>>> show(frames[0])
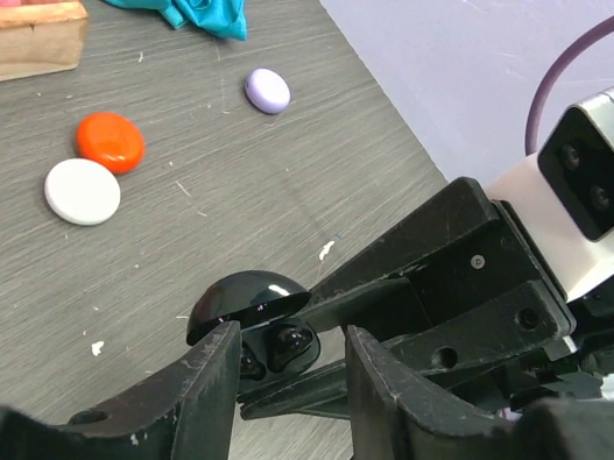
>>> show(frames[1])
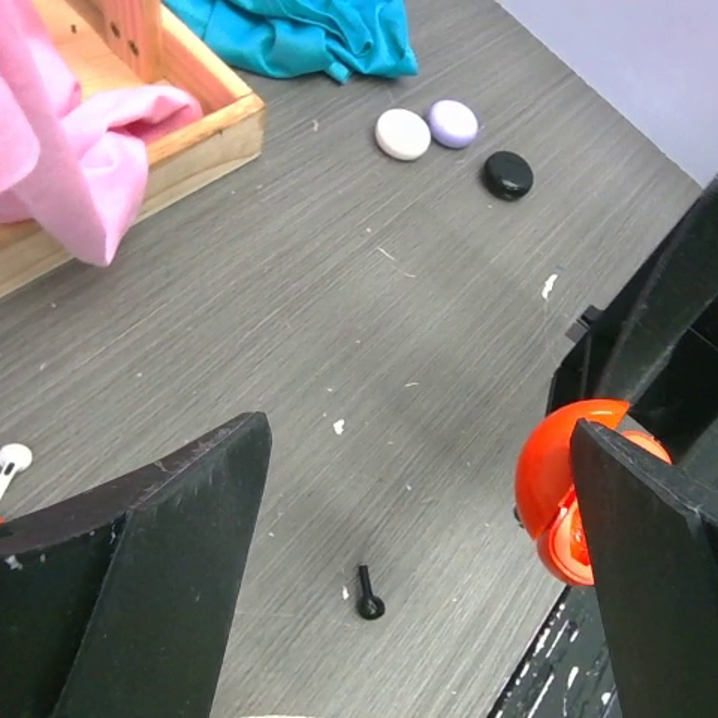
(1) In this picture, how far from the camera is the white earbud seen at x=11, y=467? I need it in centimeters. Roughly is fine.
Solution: 32
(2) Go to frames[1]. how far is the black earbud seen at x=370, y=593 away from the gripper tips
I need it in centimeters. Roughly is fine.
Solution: 24
